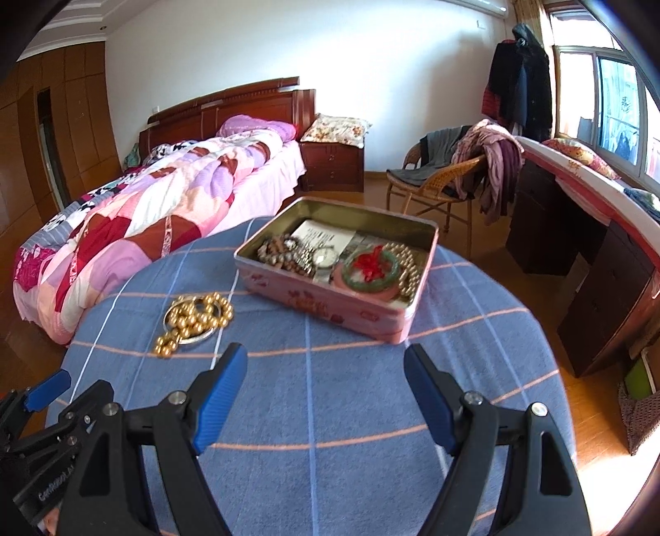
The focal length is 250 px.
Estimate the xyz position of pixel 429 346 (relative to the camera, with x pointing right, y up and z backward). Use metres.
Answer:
(0.099, -0.060, -0.214)

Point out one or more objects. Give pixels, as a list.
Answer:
- window (610, 95)
- wooden floor (594, 466)
- white wall (371, 53)

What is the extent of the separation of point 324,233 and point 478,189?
102.1cm

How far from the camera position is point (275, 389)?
195 millimetres

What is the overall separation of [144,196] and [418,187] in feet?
3.727

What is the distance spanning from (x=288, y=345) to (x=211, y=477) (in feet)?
0.459

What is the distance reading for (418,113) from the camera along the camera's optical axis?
72.52 inches

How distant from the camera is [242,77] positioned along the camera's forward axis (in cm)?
175.5

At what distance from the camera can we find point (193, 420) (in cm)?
6.3

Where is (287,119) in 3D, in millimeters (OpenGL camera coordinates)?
(-299, 1392, -1833)

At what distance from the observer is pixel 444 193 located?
3.326ft

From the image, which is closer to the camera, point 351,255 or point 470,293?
point 470,293

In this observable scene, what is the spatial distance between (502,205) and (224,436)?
119.7cm

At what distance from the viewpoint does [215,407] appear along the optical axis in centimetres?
7.5

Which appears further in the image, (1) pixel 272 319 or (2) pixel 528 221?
(2) pixel 528 221

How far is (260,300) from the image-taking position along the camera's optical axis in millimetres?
280

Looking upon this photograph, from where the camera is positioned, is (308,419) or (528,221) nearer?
(308,419)

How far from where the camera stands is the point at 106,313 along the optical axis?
0.253 m
